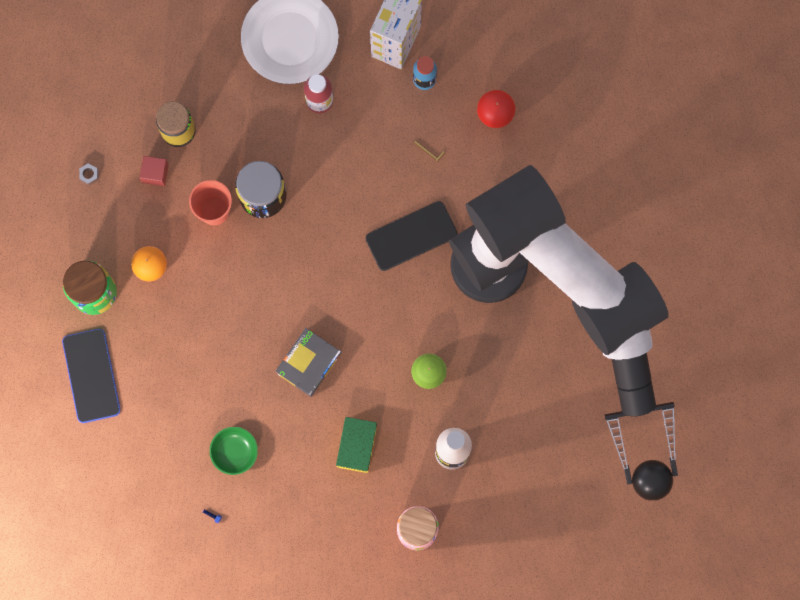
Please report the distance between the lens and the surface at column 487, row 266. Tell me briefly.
3.40 meters, roughly.
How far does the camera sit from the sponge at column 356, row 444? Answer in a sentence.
It's 3.52 meters away.
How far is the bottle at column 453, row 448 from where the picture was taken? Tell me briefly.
3.33 meters from the camera.
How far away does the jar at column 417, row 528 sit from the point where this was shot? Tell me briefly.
Roughly 3.41 meters from the viewpoint.
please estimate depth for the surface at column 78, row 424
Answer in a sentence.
I'd say 3.57 meters.
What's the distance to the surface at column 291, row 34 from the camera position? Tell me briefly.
Around 3.68 meters.
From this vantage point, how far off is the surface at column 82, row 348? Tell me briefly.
Around 3.58 meters.
